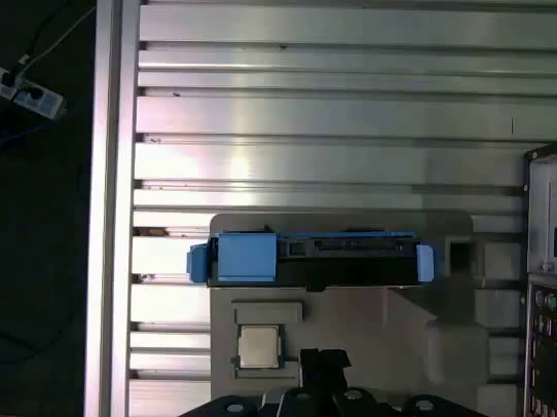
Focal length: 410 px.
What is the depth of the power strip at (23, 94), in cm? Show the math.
Real size: about 7.4 cm
Endpoints: (19, 104), (30, 81)
Size in pixels = sqrt((30 - 19)^2 + (104 - 81)^2) = 25 px
Distance from the camera = focal length * real size / size in pixels = 410 * 7.4 / 25 = 121.4 cm
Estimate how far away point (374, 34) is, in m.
0.35
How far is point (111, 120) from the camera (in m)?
0.35
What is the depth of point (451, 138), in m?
0.35
